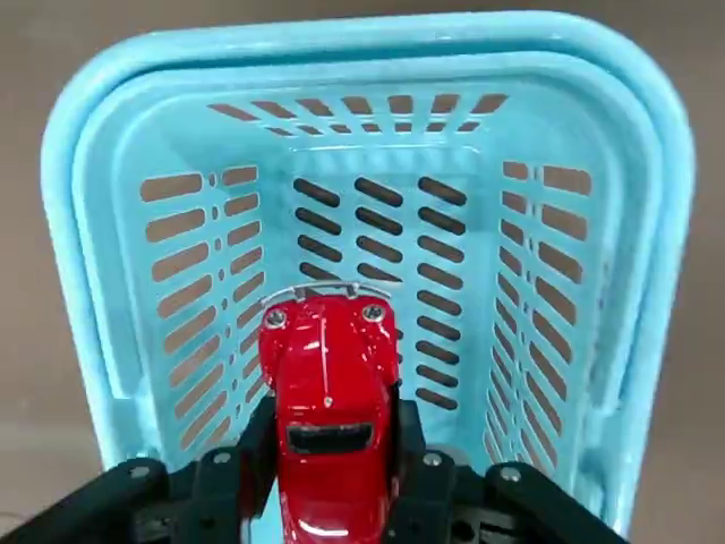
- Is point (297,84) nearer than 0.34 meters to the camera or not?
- Yep
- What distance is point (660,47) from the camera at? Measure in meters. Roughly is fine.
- 0.28 meters
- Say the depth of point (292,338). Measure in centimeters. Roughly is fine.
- 14 centimeters
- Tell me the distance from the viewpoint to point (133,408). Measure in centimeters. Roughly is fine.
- 20 centimeters
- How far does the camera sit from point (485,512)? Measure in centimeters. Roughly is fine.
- 10 centimeters
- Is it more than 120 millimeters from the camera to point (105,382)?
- Yep
